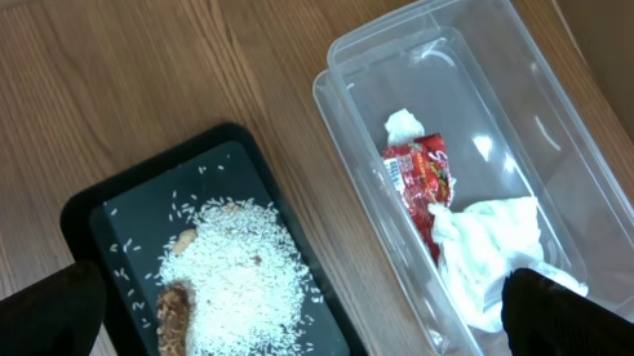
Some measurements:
if the hand moves 19 cm straight ahead, does it still fall short of the black tray seen at (119, 212)
Answer: Yes
What's the lateral misalignment of the black tray seen at (119, 212) relative to the jaws?
Answer: Left: 18.1 cm
